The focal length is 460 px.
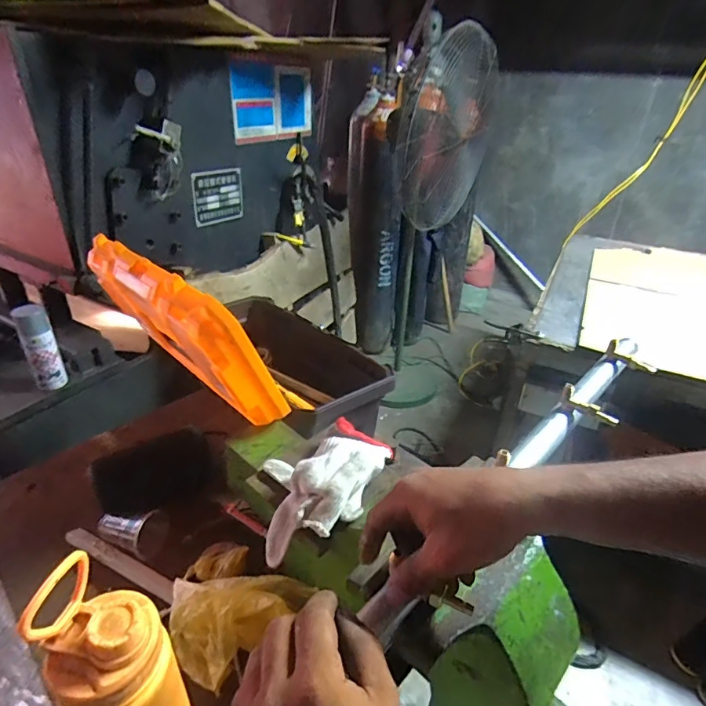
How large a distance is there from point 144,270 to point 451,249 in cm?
234.5

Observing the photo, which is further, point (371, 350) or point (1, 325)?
point (371, 350)

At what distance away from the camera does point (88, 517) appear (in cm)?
66.9

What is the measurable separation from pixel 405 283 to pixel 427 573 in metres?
2.206

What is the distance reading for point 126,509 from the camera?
25.91 inches

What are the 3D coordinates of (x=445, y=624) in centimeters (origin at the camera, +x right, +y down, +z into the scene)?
(6.9, 20.2, 34.5)

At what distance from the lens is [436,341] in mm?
2693

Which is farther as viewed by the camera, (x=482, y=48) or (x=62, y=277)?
(x=482, y=48)

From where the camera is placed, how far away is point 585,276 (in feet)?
5.865

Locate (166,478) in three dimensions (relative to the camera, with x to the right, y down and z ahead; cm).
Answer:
(-27.7, 18.6, 68.8)

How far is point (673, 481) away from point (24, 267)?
133.4 cm

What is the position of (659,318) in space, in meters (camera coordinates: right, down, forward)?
(1.112, -0.124, 1.679)

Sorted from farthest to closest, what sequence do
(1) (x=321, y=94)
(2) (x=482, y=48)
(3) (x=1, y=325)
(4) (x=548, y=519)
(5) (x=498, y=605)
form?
(1) (x=321, y=94)
(2) (x=482, y=48)
(3) (x=1, y=325)
(5) (x=498, y=605)
(4) (x=548, y=519)

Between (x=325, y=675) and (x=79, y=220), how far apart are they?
108.3 centimetres

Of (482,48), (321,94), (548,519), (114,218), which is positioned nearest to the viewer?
(548,519)

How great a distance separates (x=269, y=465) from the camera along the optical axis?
1.759ft

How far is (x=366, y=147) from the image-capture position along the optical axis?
184.9 cm

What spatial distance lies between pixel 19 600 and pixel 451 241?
2.544 meters

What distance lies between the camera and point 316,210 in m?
1.718

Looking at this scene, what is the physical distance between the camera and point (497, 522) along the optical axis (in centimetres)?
29.9

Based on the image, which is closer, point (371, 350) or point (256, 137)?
point (256, 137)

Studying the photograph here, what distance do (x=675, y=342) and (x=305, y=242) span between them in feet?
4.554

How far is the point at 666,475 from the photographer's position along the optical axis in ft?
1.005
